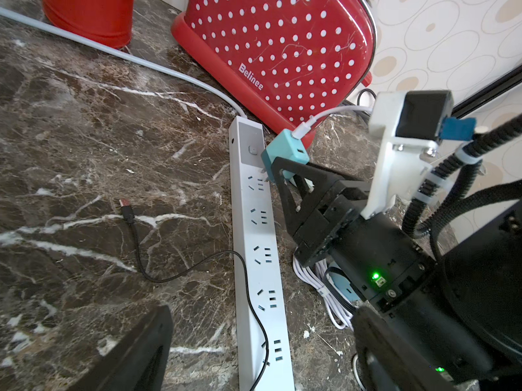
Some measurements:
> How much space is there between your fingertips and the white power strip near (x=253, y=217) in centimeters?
16.1
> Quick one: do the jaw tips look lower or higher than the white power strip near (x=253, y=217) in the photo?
lower
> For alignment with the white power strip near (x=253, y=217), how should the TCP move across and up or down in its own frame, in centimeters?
0.8 left, then 4.8 down
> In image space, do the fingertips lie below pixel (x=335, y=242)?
yes
